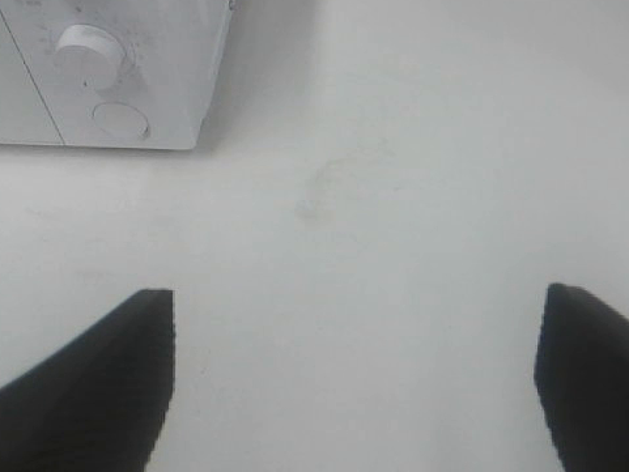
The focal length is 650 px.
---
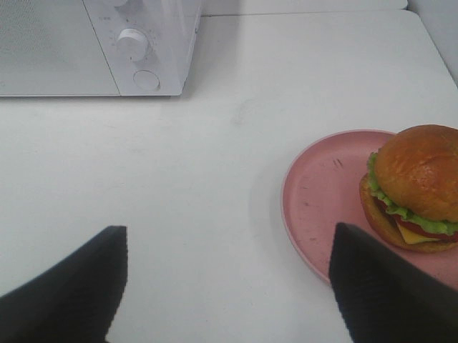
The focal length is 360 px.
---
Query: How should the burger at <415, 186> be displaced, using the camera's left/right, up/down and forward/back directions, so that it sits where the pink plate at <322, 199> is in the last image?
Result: Left 6.0 centimeters, then down 2.2 centimeters, then forward 8.3 centimeters
